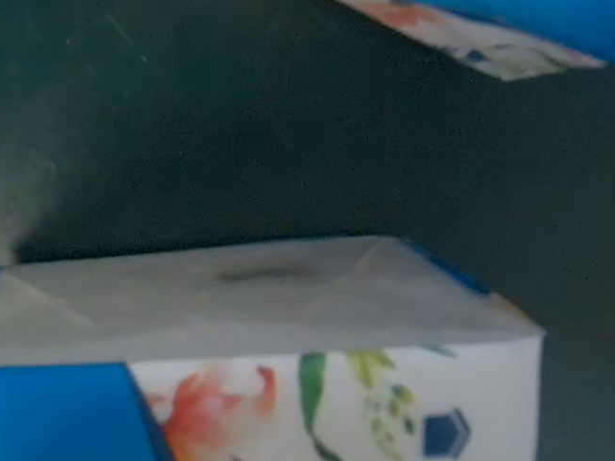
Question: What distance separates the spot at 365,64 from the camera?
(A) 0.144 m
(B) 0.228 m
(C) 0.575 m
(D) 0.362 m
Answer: A

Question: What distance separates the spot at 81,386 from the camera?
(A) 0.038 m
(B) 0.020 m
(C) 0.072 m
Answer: C

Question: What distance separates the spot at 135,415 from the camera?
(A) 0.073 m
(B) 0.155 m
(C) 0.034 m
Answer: A

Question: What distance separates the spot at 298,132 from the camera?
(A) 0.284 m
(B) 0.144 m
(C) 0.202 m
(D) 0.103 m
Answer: B

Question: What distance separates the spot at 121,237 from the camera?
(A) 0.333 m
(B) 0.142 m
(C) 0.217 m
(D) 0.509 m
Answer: B

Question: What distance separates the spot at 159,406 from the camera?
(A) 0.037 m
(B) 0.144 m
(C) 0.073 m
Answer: C

